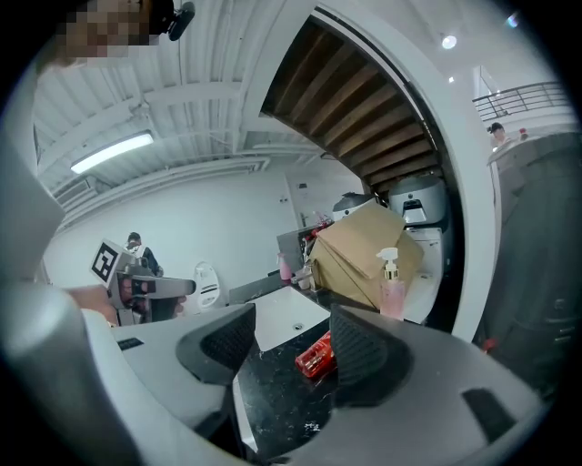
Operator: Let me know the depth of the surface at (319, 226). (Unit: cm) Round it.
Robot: 130 centimeters.
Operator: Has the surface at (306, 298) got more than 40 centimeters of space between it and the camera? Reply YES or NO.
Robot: YES.
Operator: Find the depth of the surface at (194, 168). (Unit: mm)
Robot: 1804 millimeters.
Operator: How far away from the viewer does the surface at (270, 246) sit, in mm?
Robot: 2734 millimeters.
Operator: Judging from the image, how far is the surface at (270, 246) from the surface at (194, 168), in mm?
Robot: 1958 millimeters.
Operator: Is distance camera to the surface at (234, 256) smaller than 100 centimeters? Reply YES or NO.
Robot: NO.
